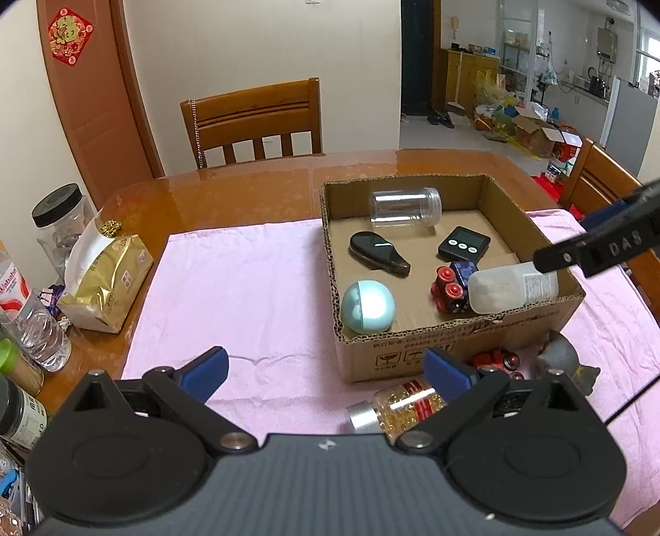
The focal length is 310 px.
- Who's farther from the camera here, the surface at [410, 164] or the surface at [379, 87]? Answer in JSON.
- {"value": "surface at [379, 87]"}
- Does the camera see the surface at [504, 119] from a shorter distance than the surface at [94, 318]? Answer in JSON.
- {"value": false}
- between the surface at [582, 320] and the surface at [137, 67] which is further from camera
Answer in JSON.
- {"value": "surface at [137, 67]"}
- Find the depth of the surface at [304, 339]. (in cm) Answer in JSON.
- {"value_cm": 30.6}
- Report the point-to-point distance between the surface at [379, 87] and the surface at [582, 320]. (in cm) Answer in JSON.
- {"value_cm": 197.5}
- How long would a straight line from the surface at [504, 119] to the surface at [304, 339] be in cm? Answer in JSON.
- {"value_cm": 352.2}
